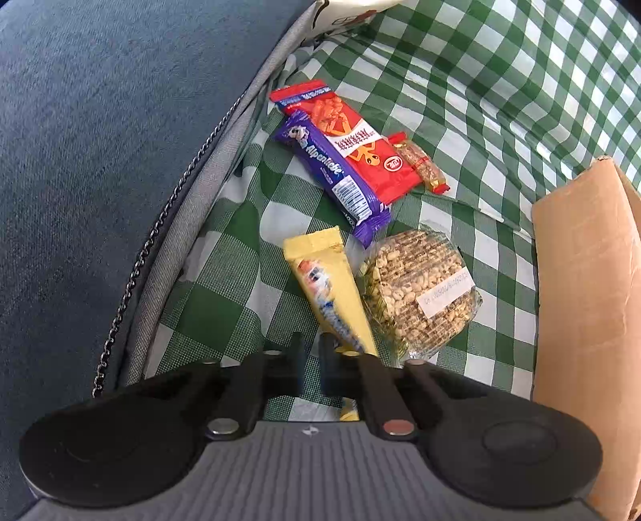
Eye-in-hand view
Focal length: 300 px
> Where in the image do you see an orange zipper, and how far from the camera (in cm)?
I can't find the orange zipper in this picture.
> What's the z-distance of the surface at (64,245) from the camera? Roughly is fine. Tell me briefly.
The camera depth at the surface at (64,245) is 7 cm.
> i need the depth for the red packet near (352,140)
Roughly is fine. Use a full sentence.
In camera coordinates, the red packet near (352,140) has a depth of 24 cm.
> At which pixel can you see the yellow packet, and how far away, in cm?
(324,273), 15 cm
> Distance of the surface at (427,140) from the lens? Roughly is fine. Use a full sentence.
From the look of it, the surface at (427,140) is 27 cm from the camera.
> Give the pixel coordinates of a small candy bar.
(420,164)
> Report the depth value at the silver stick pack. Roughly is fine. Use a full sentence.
I'd need a view that shows the silver stick pack, and this one doesn't.
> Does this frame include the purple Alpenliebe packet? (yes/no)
yes
